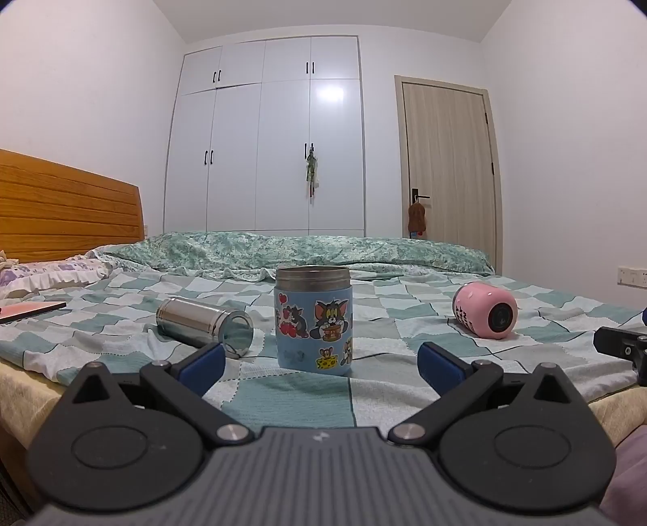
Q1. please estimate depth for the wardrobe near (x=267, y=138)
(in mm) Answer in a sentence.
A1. The estimated depth of the wardrobe near (x=267, y=138) from the camera is 2353 mm.

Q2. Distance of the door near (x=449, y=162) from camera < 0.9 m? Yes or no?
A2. No

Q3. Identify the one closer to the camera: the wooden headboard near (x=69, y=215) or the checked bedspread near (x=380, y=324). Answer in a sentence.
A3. Between the wooden headboard near (x=69, y=215) and the checked bedspread near (x=380, y=324), the one more in the foreground is the checked bedspread.

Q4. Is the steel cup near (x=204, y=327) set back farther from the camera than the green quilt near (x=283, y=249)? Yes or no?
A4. No

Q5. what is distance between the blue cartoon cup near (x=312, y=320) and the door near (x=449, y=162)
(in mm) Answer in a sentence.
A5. The vector from the blue cartoon cup near (x=312, y=320) to the door near (x=449, y=162) has a length of 2504 mm.

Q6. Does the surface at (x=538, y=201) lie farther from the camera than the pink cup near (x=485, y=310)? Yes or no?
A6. Yes

